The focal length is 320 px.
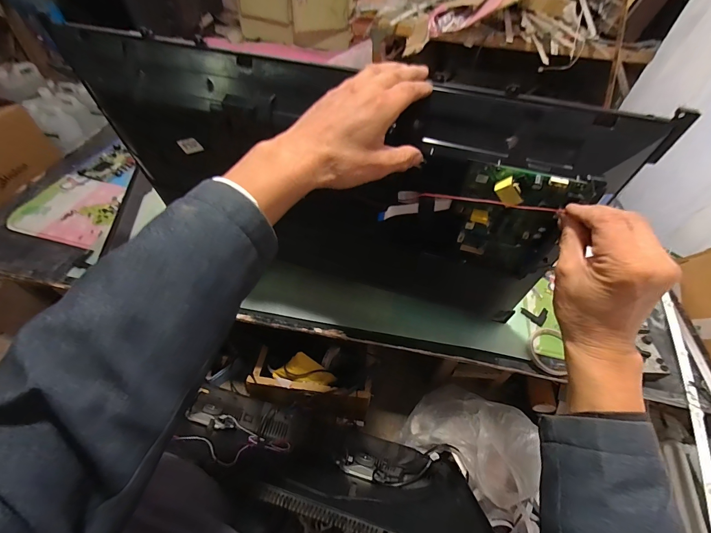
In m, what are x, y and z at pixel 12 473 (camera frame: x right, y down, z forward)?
(-0.176, 0.106, 0.161)

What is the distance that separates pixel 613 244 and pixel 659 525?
20.5 centimetres

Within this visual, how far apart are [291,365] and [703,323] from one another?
850 millimetres

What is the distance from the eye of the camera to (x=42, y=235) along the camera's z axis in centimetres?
75.8

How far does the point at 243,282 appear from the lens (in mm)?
242

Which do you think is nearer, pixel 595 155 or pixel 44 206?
pixel 595 155

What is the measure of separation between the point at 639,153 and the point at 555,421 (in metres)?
0.269

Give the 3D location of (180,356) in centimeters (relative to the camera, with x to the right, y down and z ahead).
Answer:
(-11.8, 6.1, 21.3)

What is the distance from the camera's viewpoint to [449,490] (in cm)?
61.5

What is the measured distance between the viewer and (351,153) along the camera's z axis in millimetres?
265

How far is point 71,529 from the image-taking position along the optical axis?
0.579 feet

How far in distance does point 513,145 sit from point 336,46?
2.013m

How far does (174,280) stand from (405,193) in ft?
0.941

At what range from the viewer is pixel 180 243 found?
21.2 cm

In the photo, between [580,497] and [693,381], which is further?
[693,381]

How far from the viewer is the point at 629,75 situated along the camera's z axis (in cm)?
102.9

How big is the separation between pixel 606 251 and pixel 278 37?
7.083 feet

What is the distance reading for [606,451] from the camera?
0.822 ft

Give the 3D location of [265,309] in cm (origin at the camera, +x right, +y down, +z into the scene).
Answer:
(-18.2, 8.8, 64.3)

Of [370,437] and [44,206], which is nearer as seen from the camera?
[370,437]

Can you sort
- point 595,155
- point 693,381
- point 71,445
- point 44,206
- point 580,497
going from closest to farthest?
point 71,445
point 580,497
point 595,155
point 693,381
point 44,206

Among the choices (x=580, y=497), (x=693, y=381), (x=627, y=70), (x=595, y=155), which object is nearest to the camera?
(x=580, y=497)

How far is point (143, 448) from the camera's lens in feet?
0.653
